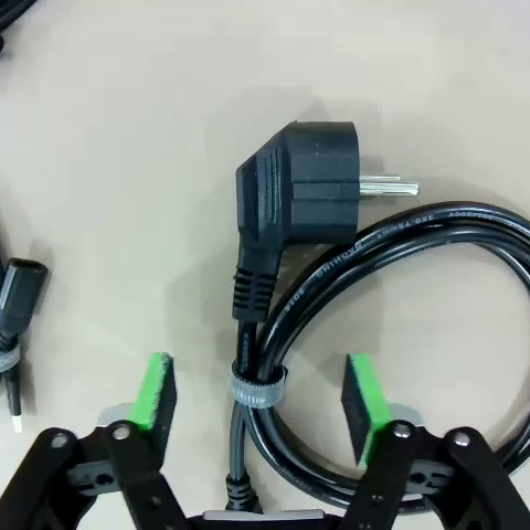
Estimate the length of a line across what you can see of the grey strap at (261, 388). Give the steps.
Actual span ≈ 1.9 cm
Endpoints: (231, 391), (284, 387)
Span in the image = √((284 − 231)² + (391 − 387)²) = 53 px
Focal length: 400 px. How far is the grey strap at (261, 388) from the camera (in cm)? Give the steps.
Distance from the camera = focal length × actual span / span in the image = 400 × 1.9 / 53 = 14.3 cm
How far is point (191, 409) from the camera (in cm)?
16.9
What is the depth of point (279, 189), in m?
0.11
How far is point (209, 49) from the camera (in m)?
0.12
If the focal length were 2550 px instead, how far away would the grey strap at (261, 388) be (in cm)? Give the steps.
Distance from the camera = focal length × actual span / span in the image = 2550 × 1.9 / 53 = 91.4 cm
